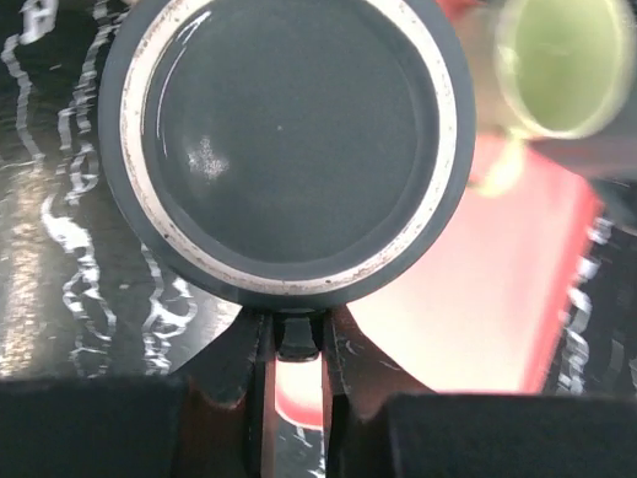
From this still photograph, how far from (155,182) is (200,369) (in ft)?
0.14

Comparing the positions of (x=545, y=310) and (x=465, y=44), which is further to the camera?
(x=545, y=310)

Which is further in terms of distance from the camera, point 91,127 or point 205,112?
point 91,127

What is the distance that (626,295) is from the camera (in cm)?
42.2

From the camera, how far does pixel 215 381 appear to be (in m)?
0.08

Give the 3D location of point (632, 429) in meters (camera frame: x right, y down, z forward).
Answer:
(0.021, 0.013, 0.033)

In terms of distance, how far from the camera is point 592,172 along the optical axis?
0.32 metres

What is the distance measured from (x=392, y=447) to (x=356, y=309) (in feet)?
0.95

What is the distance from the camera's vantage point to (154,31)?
93mm

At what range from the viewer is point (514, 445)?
32 mm

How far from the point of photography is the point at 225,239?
0.11 m

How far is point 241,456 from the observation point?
0.06m

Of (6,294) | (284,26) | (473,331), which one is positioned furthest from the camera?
(473,331)

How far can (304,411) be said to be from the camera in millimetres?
328

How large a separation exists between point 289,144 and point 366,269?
0.107ft

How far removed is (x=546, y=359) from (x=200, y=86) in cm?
38.8

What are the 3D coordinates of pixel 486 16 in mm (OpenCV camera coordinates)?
(92, -122, 263)

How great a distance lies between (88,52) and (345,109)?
0.22m

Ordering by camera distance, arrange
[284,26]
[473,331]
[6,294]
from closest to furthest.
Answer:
1. [284,26]
2. [6,294]
3. [473,331]

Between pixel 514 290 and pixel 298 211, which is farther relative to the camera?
pixel 514 290

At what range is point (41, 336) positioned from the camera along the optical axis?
0.891 feet

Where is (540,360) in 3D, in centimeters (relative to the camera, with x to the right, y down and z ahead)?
(18.2, 10.0, 39.4)

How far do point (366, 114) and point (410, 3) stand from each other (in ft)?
0.08
